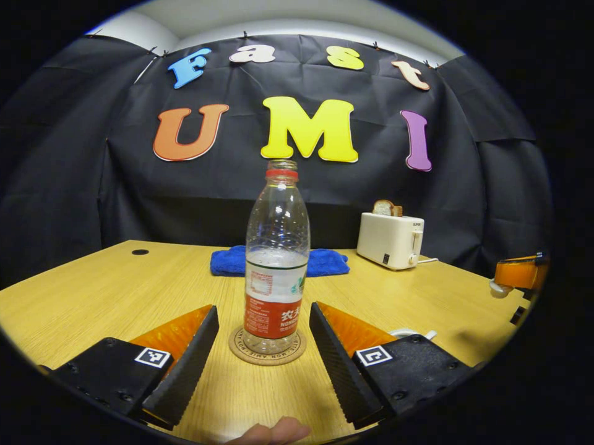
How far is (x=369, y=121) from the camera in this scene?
24.60 inches

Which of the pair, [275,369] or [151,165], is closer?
[275,369]

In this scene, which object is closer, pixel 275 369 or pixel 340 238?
pixel 275 369

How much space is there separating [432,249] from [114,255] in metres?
1.069

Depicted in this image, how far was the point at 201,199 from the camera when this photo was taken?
1.840 ft

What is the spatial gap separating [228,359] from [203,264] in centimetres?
31.2

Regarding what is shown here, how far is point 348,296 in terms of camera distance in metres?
0.326

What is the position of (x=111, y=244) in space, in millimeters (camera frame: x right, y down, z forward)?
(-697, 95, 491)

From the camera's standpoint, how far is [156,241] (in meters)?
0.564

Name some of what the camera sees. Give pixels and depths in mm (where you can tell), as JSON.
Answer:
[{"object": "clear water bottle", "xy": [276, 266]}, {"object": "round coaster", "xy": [266, 360], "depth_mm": 147}, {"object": "white lid", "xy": [497, 288]}]

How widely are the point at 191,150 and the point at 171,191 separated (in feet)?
0.577

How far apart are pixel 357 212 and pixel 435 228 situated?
1.239 ft

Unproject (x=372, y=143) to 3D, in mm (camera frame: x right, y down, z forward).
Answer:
(286, -326, 630)

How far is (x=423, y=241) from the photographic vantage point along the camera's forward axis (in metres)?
0.665

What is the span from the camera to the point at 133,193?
517mm

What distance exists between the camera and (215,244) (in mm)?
599

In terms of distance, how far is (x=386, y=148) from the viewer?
2.091 feet

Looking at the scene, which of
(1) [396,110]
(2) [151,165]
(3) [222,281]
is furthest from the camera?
(1) [396,110]
